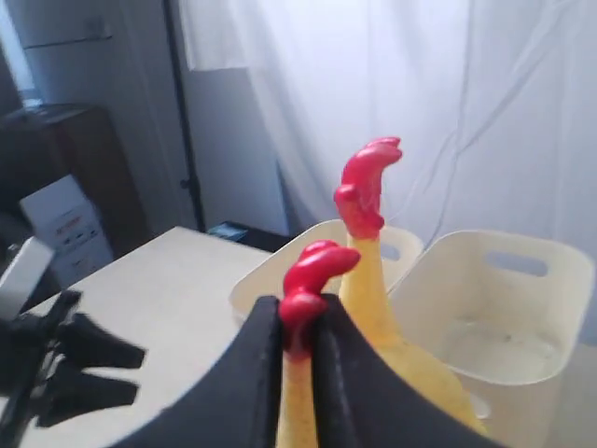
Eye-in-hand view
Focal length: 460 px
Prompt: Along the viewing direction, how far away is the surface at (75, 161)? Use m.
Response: The range from the camera to the surface at (75, 161) is 1.662 m.

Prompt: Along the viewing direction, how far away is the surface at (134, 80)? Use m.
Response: The range from the camera to the surface at (134, 80) is 1.581 m.

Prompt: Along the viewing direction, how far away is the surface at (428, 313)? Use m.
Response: The range from the camera to the surface at (428, 313) is 0.587 m.

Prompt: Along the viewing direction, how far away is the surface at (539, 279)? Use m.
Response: The range from the camera to the surface at (539, 279) is 0.592 m.

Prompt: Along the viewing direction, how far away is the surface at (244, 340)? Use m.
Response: The range from the camera to the surface at (244, 340) is 0.091 m.

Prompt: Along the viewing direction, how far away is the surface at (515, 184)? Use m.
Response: The range from the camera to the surface at (515, 184) is 0.705 m.

